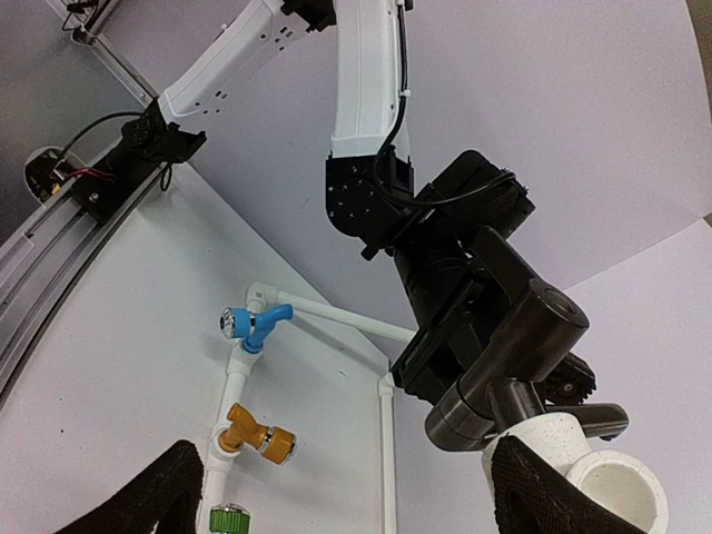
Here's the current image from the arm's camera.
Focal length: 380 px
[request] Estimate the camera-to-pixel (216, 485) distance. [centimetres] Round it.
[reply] 39
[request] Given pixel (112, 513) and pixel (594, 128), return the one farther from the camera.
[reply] pixel (594, 128)
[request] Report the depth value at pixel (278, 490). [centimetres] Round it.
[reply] 49
